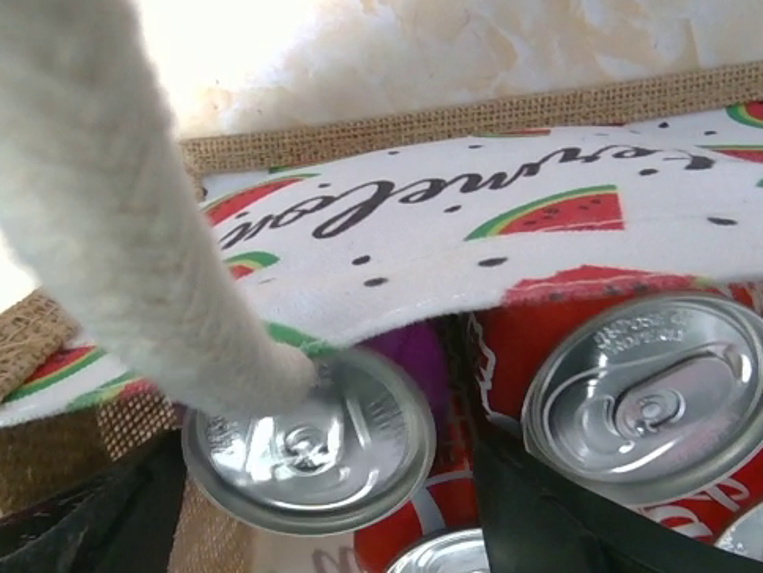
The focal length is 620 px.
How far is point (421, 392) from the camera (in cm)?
12.4
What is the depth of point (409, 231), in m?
0.118
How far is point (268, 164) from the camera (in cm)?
21.3
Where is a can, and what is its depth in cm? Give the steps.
Position in the image: (320, 469)
Edges: (209, 496), (428, 407)
Size in pixels = sqrt((428 - 209)**2 + (496 - 407)**2) = 236 px
Actual size ~ 4.9 cm
Depth = focal length * actual size / size in pixels = 620 * 4.9 / 236 = 12.9 cm
